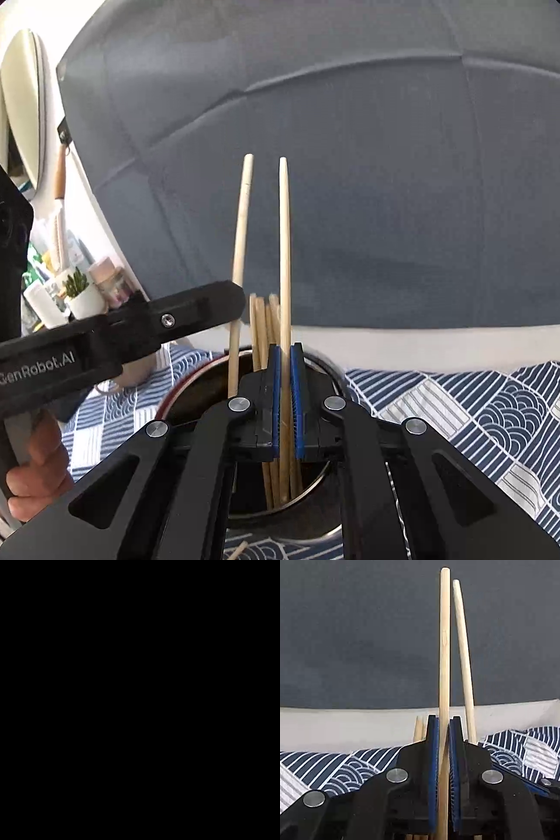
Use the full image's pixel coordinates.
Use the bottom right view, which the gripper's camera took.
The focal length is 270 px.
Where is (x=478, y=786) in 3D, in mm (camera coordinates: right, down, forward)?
(18, 28, 80)

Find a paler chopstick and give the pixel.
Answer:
(463, 645)

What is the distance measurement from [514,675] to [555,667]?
0.105 meters

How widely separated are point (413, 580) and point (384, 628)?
0.063 metres

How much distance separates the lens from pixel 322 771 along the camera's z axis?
11.47 inches

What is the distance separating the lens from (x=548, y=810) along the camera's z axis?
2.77 inches

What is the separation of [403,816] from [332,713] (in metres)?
0.306

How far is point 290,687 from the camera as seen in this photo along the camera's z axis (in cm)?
29.9

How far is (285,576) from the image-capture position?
19.8 cm

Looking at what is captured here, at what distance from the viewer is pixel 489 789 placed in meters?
0.076

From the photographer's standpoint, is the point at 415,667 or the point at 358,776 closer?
the point at 358,776

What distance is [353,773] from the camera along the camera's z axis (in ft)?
1.004

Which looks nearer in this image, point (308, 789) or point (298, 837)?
point (298, 837)

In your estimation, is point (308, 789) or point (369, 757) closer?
point (308, 789)

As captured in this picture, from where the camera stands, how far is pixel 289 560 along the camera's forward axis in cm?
18.9

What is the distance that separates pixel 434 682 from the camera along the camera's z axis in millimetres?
377

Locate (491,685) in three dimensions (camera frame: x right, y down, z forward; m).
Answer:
(0.118, -0.023, 0.428)
